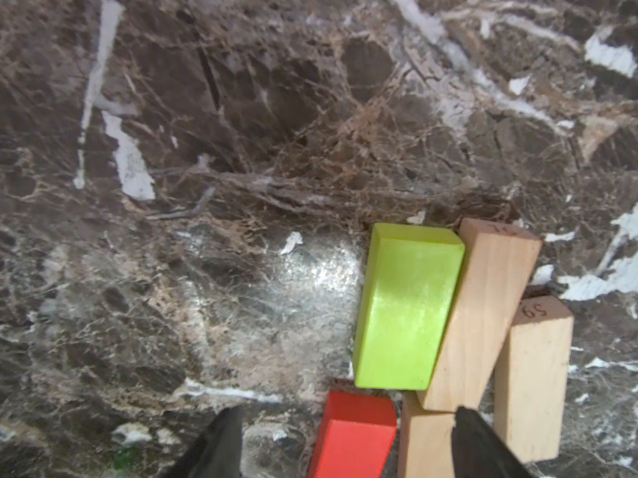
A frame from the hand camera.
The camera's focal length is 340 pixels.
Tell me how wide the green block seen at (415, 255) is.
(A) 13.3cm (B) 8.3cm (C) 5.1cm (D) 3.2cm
D
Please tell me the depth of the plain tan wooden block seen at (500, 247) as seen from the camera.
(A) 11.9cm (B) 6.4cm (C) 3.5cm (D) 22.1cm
A
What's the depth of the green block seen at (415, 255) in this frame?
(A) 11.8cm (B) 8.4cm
A
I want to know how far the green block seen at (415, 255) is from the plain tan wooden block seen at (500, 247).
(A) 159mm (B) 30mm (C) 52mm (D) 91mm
B
